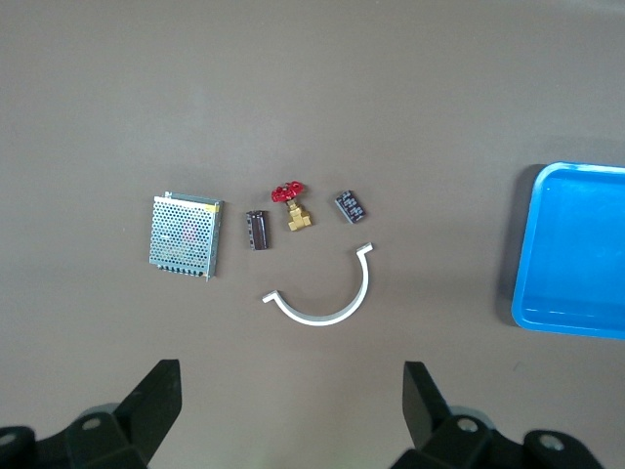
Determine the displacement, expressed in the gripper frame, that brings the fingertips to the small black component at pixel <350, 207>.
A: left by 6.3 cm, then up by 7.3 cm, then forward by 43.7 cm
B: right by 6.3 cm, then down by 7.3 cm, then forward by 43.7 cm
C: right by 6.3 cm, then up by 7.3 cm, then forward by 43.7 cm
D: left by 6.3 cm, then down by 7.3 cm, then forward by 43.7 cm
C: right by 6.3 cm, then up by 7.3 cm, then forward by 43.7 cm
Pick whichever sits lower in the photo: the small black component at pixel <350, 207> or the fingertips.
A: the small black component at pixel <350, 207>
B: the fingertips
B: the fingertips
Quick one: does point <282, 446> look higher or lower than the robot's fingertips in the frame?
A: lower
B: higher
A: lower
